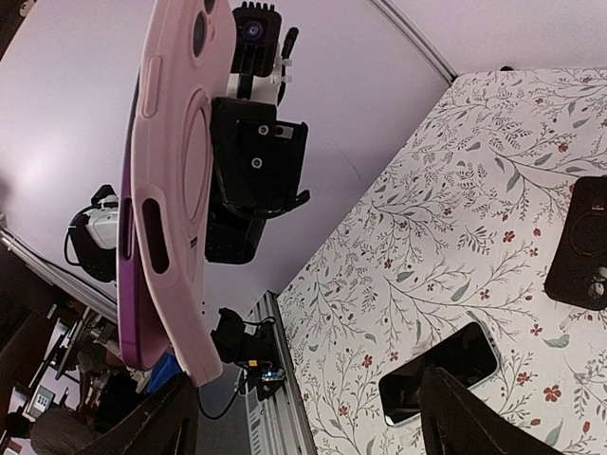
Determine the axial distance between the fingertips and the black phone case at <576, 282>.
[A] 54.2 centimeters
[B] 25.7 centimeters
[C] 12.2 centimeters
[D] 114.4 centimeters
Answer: C
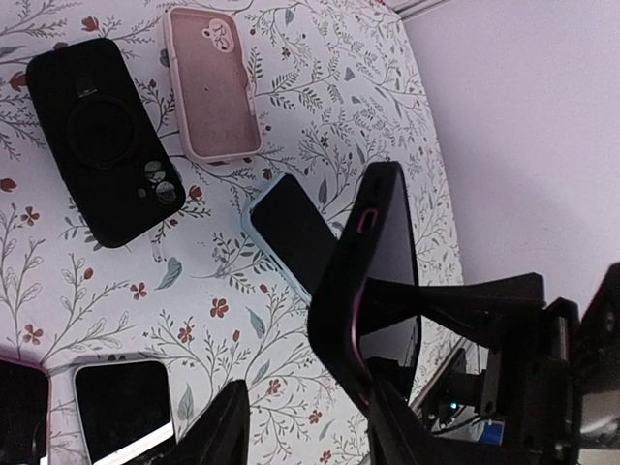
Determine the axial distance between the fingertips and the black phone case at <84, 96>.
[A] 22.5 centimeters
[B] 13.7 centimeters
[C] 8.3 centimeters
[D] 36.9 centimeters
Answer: B
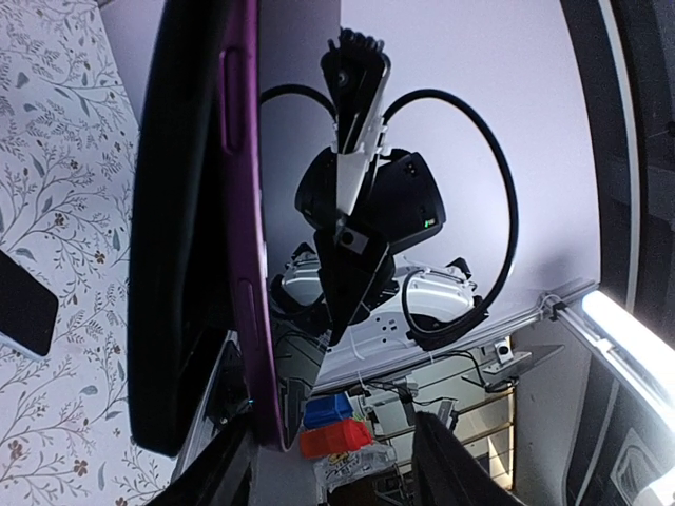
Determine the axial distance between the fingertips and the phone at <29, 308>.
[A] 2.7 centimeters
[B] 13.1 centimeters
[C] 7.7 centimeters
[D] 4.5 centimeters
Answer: B
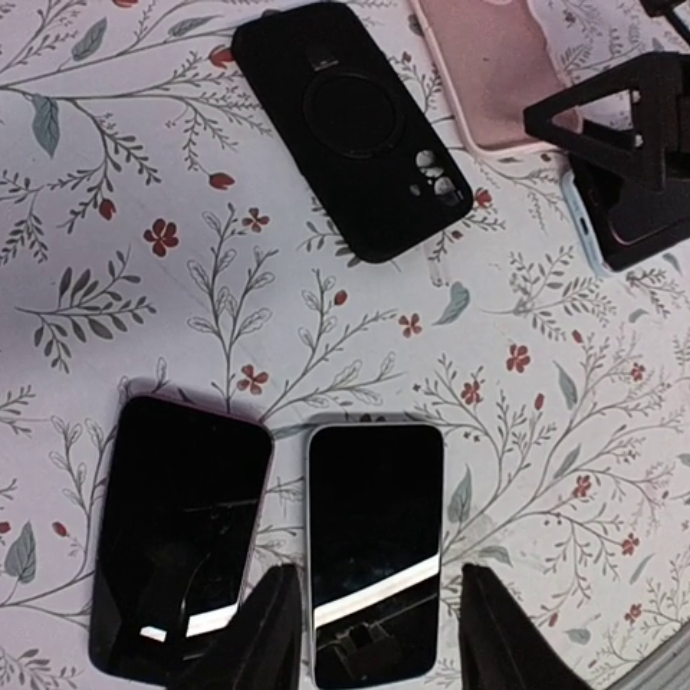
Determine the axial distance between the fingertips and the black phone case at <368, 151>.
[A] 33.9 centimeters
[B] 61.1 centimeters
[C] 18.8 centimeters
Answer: C
